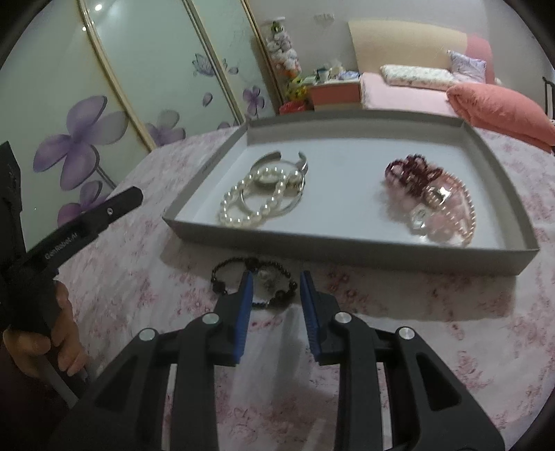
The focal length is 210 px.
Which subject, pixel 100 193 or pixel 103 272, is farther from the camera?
pixel 100 193

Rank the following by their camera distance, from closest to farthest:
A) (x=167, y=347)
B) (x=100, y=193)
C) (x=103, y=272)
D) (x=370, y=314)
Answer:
(x=167, y=347), (x=370, y=314), (x=103, y=272), (x=100, y=193)

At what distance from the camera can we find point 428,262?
0.347ft

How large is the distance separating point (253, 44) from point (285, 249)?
2.20 metres

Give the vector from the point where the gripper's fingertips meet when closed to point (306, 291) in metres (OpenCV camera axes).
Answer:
(0.013, -0.005, -0.031)

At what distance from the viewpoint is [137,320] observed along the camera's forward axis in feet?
0.52

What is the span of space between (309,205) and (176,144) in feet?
1.49

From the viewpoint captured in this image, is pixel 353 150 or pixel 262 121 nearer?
pixel 353 150

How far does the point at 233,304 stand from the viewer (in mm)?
88

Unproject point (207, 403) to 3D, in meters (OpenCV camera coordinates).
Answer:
(-0.019, 0.047, 0.040)

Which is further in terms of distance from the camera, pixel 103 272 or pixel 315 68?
pixel 315 68

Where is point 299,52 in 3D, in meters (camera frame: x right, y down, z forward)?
(0.223, -1.703, 1.566)

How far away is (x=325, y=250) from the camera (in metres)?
0.13

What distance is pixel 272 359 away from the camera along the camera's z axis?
114 millimetres

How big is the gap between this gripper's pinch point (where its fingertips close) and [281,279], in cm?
2.3

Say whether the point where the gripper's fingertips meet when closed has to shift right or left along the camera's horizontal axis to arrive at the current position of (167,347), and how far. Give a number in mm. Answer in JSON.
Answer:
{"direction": "left", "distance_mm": 43}

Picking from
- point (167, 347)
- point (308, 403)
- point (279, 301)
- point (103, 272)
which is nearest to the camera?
point (167, 347)

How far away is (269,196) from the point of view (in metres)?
0.22

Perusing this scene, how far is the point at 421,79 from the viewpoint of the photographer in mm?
1023

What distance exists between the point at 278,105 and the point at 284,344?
2297 millimetres

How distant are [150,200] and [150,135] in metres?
0.74

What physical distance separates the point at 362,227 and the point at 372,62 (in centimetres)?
207.2

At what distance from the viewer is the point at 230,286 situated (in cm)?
16.0

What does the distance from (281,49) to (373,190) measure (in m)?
2.02

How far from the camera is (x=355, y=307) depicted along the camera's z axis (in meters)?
0.12

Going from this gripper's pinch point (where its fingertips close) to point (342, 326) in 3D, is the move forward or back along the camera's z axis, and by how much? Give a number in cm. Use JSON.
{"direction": "back", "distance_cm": 5.9}

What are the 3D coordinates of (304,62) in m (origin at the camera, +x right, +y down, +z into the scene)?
(0.270, -1.618, 1.644)
